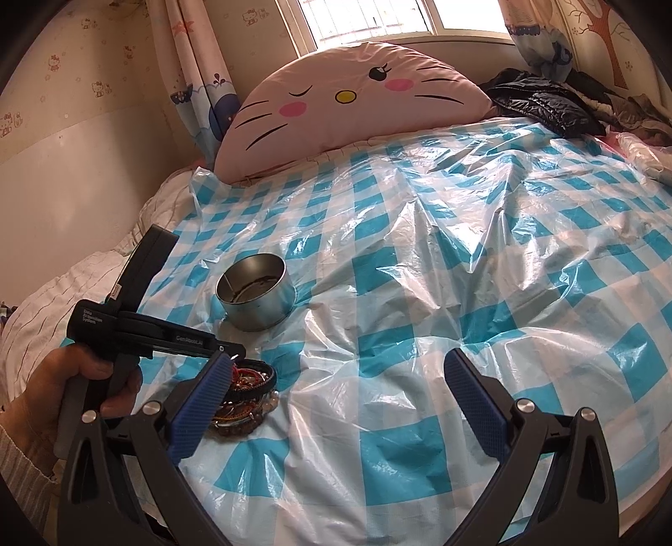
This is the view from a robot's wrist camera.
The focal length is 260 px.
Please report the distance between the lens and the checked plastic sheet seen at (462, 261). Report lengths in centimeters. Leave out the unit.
25
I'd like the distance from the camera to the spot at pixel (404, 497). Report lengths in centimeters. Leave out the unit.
11
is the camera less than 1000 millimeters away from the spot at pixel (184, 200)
yes
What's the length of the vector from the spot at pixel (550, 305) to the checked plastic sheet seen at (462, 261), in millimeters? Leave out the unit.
108
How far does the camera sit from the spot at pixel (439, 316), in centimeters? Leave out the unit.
22
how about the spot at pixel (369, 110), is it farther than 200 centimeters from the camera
no
